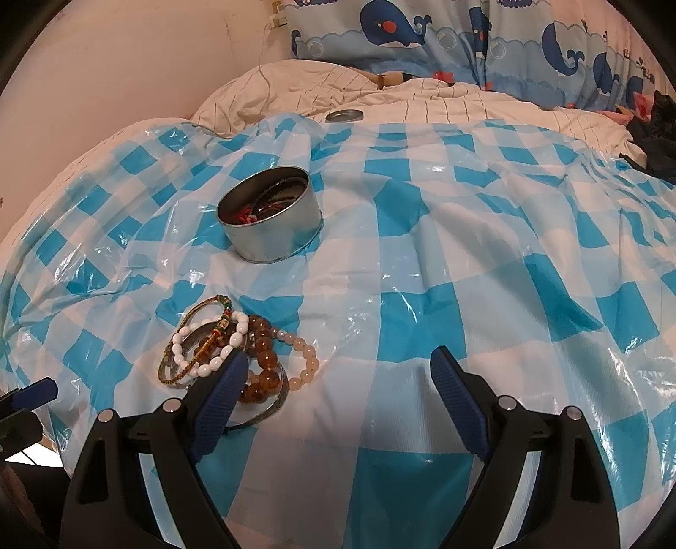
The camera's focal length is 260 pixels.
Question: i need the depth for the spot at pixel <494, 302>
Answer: 13.7 centimeters

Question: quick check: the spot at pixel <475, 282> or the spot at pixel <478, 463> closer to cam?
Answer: the spot at pixel <478, 463>

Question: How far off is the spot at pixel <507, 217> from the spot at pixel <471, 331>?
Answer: 8.7 centimeters

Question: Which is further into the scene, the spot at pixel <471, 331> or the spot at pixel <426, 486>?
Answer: the spot at pixel <471, 331>

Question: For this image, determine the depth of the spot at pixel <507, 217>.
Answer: 15.3 centimeters

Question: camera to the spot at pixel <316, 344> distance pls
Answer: 16.1 centimeters

